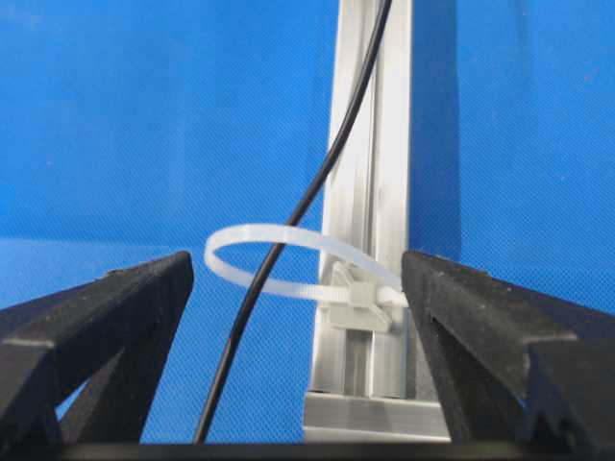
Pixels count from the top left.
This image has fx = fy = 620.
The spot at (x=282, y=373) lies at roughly 22.0 centimeters from the camera.
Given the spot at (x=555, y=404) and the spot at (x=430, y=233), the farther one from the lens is the spot at (x=430, y=233).
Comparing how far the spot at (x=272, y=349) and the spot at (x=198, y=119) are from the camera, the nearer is the spot at (x=272, y=349).
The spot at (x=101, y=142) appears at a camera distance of 26.4 centimeters.
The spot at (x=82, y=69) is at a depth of 28.2 centimeters.
